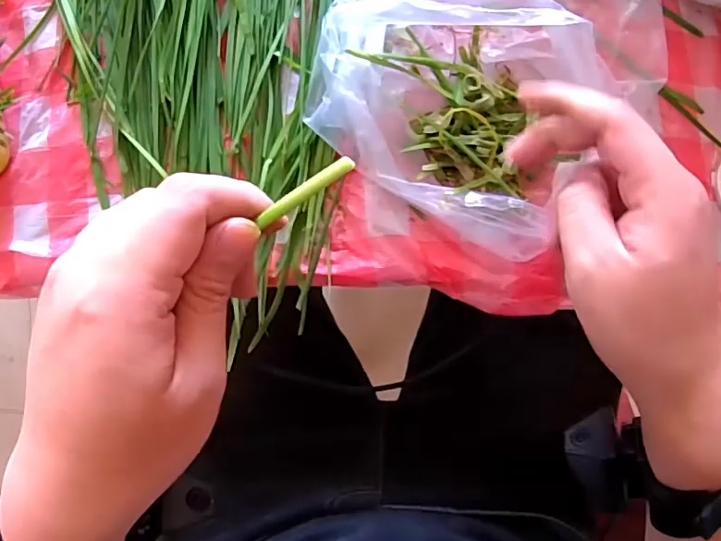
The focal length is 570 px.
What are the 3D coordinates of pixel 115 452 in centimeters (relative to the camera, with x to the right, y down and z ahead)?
(-7.8, 5.7, 16.2)

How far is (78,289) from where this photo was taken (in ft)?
0.519

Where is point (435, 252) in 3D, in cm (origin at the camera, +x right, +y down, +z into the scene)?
(4.2, -1.0, 31.8)

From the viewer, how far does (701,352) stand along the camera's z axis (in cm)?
20.5

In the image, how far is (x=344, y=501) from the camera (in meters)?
0.391

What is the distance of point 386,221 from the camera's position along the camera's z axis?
31.6cm

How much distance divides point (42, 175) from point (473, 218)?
268 millimetres

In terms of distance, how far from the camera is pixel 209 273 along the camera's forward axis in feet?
0.607

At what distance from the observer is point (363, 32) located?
293 millimetres

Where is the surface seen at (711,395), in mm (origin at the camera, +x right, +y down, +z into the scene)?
(157, 47, 211)

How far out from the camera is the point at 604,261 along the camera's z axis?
217mm

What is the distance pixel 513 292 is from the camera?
320 mm

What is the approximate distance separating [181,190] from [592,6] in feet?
0.923

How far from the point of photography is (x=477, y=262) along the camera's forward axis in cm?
31.7
